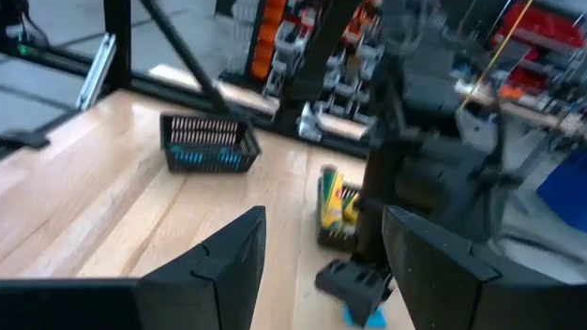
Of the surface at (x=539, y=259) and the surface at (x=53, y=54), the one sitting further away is the surface at (x=539, y=259).
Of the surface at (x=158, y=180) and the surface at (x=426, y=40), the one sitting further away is the surface at (x=158, y=180).
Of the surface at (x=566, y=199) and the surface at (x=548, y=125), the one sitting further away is the surface at (x=566, y=199).
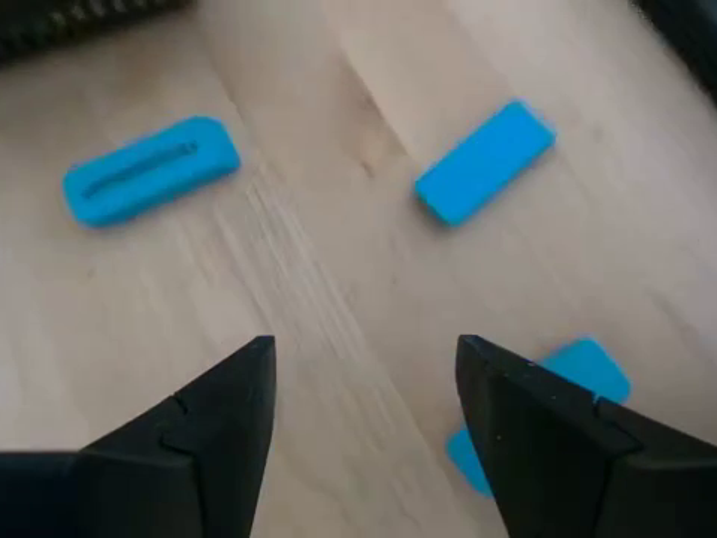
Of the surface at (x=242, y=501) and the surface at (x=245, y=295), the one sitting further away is the surface at (x=245, y=295).
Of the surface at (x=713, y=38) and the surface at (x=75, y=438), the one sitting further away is the surface at (x=713, y=38).
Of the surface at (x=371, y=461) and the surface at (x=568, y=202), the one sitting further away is the surface at (x=568, y=202).
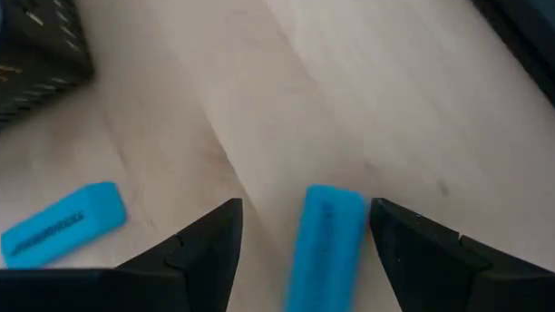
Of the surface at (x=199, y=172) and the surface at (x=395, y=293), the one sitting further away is the surface at (x=199, y=172).
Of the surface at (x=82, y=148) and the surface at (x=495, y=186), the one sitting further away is the surface at (x=82, y=148).
